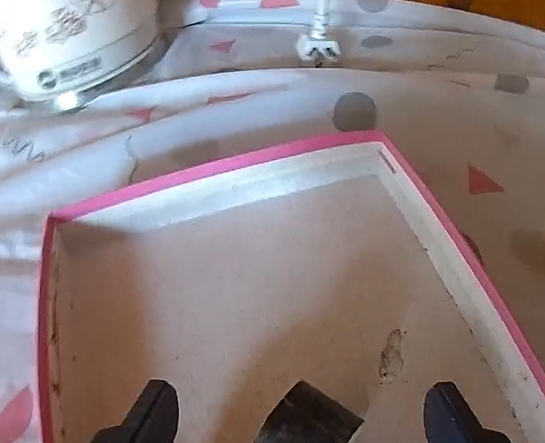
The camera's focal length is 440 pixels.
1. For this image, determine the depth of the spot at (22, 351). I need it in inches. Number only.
7.6
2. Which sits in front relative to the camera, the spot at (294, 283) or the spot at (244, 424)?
spot at (244, 424)
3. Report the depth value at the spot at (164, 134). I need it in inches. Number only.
10.6
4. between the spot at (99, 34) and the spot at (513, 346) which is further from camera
spot at (99, 34)
